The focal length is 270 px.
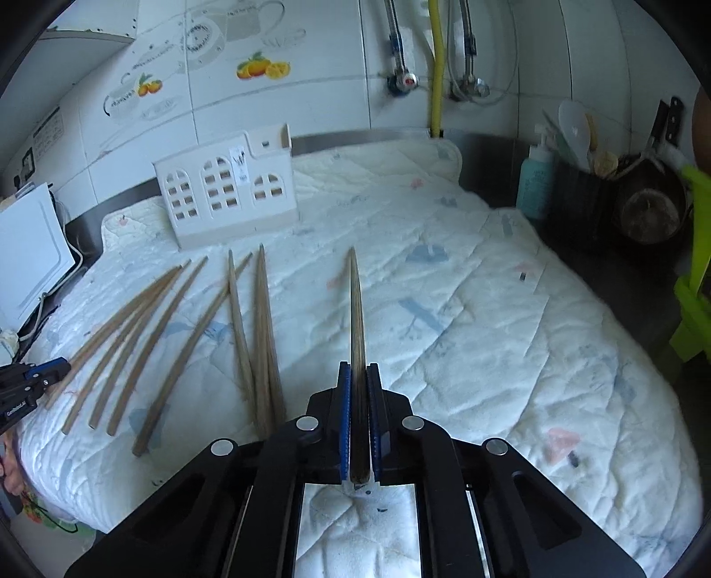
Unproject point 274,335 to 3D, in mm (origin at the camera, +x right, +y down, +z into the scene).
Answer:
(-59, 24, 193)

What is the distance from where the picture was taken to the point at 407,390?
15.0cm

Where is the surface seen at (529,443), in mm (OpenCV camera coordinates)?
(92, 75, 108)

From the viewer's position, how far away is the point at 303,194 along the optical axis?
45.9 cm

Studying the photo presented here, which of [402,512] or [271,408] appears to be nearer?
[402,512]

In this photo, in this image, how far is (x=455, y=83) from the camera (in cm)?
35.4

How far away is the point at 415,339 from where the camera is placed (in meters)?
0.18

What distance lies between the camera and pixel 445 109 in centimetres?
40.7

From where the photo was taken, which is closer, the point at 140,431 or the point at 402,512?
the point at 402,512

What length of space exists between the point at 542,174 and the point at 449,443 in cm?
43.8

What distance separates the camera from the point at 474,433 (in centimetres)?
12.1

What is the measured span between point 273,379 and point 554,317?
21.6 centimetres

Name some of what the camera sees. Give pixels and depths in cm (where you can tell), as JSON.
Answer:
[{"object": "teal bottle", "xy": [536, 182], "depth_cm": 33.2}, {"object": "holder", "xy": [231, 196], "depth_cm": 31.2}, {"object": "dark pan", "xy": [649, 214]}, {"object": "green basket", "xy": [693, 294]}]

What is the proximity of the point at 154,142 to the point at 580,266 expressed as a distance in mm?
748

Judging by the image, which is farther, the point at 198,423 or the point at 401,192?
the point at 401,192

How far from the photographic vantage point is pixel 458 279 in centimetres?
22.7

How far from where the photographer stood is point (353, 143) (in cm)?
42.8

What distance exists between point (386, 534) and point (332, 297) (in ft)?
0.58
